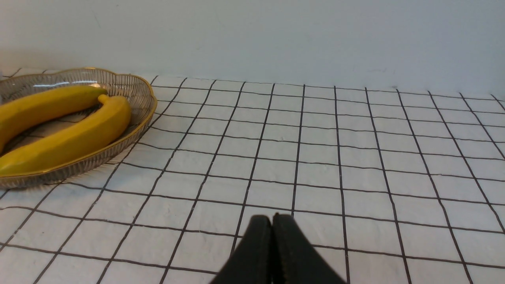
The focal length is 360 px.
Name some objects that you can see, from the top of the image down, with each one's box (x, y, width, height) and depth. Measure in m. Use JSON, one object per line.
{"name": "wire basket", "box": [0, 68, 157, 121], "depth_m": 0.478}
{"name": "yellow banana", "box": [0, 86, 107, 68], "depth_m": 0.419}
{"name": "yellow banana", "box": [0, 95, 131, 81], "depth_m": 0.397}

